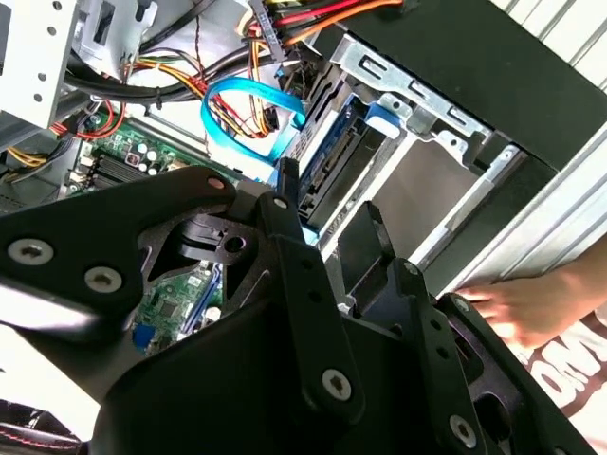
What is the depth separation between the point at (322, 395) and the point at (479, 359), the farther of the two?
4.2 centimetres.

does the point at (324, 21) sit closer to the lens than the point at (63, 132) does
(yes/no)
Yes.

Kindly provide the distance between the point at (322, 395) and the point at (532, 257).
45.0 centimetres.

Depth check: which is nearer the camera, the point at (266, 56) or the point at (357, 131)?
The point at (357, 131).

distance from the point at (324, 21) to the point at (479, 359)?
12.1 centimetres.

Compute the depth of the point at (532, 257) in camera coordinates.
42.8 centimetres.

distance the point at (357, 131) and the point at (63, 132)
22.9 centimetres.

